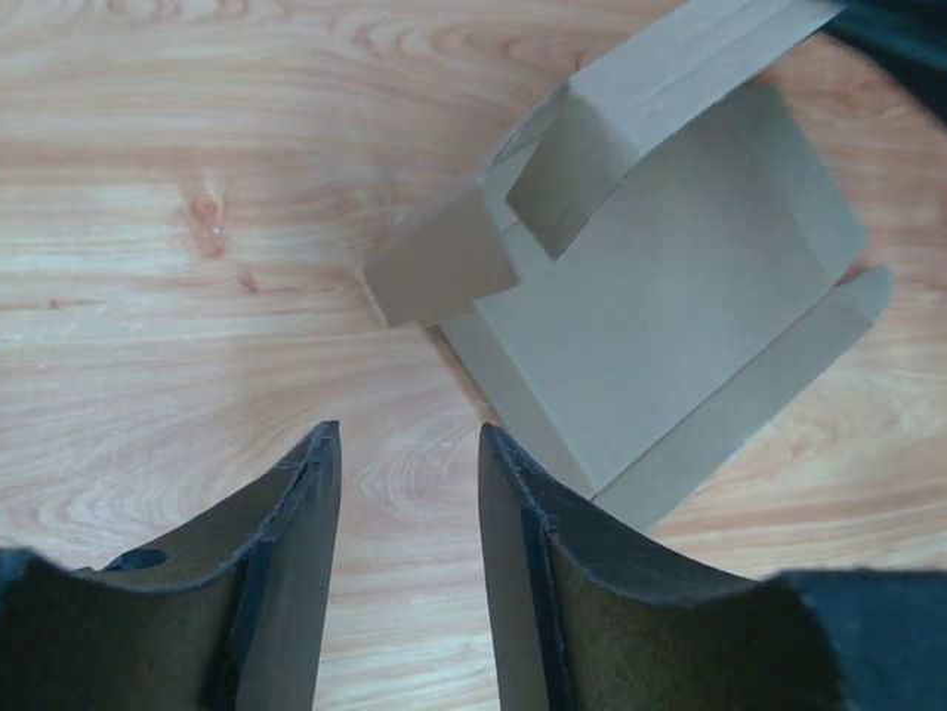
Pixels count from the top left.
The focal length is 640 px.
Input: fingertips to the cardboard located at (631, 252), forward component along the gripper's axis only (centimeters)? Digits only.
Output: 17.1
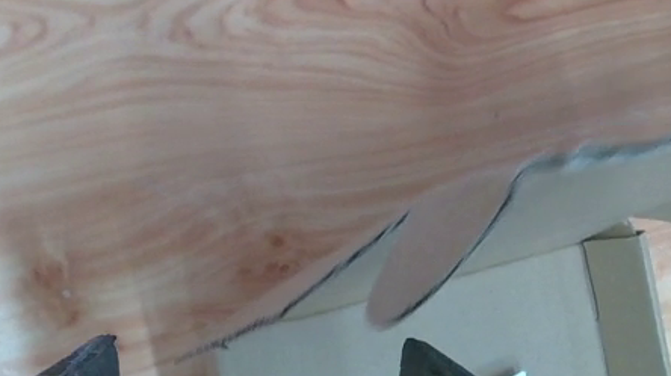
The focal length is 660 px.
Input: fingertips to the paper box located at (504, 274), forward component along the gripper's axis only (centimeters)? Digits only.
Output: 11.3
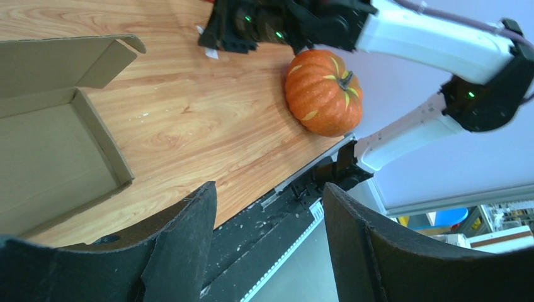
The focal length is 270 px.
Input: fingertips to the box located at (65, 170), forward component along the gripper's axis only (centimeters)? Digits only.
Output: 10.9
